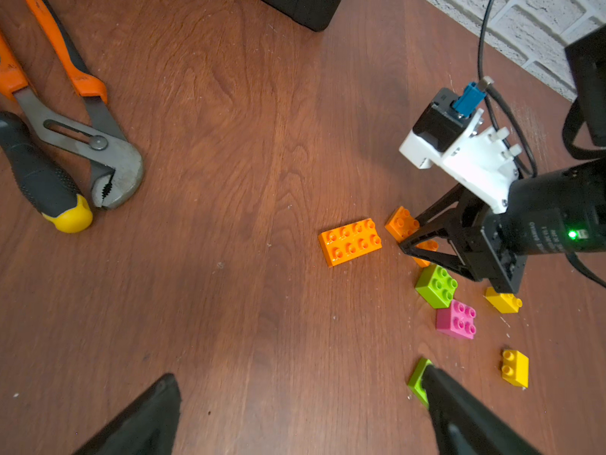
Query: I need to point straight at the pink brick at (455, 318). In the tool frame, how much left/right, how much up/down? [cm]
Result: 16.3 cm right, 11.2 cm down
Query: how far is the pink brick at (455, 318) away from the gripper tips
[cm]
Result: 24.5 cm
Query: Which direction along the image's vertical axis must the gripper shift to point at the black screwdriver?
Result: Up
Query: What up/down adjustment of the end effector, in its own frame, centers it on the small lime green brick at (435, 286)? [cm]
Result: 8.0 cm down
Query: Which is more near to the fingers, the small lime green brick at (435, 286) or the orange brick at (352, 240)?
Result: The orange brick
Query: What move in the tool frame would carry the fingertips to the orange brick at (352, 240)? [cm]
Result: 4.9 cm right, 3.6 cm down, 16.9 cm forward
